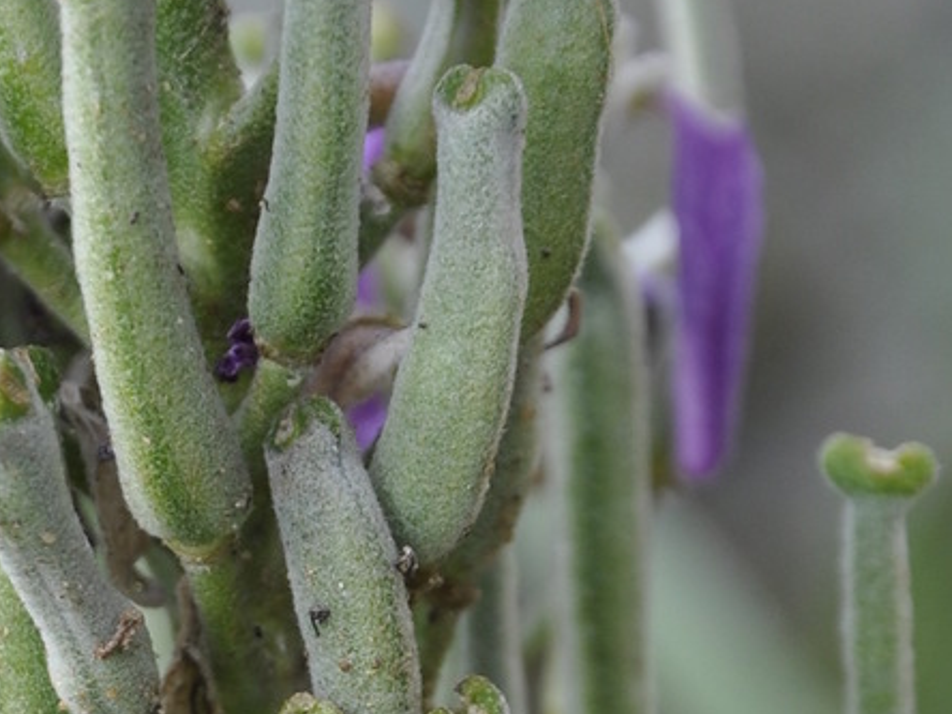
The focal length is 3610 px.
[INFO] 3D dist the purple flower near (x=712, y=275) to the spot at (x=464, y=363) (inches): 1.6
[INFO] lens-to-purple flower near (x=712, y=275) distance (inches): 6.3
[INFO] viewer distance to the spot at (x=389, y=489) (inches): 5.0
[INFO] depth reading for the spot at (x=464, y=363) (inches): 4.9
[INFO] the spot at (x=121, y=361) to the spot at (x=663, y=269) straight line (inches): 2.0
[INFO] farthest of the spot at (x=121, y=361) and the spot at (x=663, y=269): spot at (x=663, y=269)
